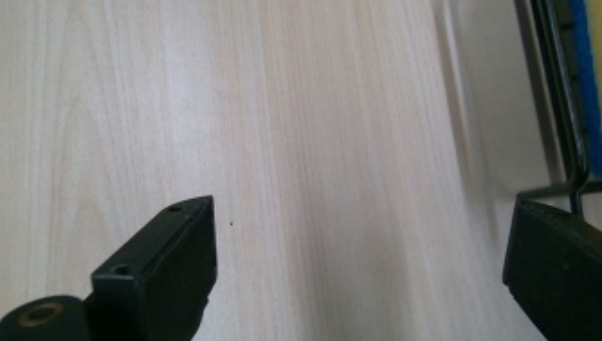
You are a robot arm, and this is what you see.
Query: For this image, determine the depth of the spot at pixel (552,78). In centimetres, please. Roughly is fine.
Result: 12 cm.
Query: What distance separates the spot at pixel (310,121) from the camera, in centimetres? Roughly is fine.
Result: 16 cm.
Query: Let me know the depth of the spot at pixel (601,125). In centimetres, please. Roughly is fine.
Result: 11 cm.
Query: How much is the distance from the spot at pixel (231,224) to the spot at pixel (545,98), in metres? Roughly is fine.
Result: 0.14 m.
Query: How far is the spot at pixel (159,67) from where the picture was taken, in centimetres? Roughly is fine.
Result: 17 cm.
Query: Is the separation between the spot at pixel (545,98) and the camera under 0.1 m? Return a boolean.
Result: False
